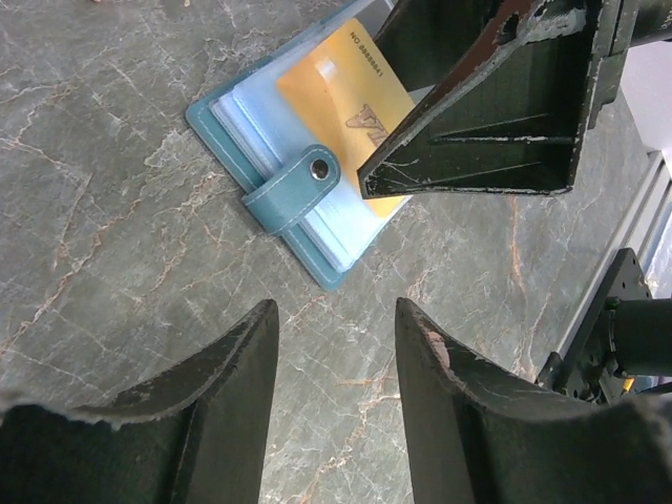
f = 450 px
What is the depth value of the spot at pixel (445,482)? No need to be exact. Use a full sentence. From where the picture was taken, the spot at pixel (445,482) is about 8 centimetres away.
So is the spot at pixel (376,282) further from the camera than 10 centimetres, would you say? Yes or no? yes
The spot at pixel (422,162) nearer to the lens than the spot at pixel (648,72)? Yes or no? yes
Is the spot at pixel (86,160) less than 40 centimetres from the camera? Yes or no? yes
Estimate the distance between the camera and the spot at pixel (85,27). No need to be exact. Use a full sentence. The spot at pixel (85,27) appears at a camera distance of 17 centimetres.
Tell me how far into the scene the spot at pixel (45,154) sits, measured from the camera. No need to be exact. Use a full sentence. The camera sees the spot at pixel (45,154) at a depth of 16 centimetres.
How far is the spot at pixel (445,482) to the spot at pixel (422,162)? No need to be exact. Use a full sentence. The distance from the spot at pixel (445,482) to the spot at pixel (422,162) is 12 centimetres.
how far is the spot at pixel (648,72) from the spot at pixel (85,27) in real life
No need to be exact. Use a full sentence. The distance of the spot at pixel (85,27) from the spot at pixel (648,72) is about 57 centimetres.
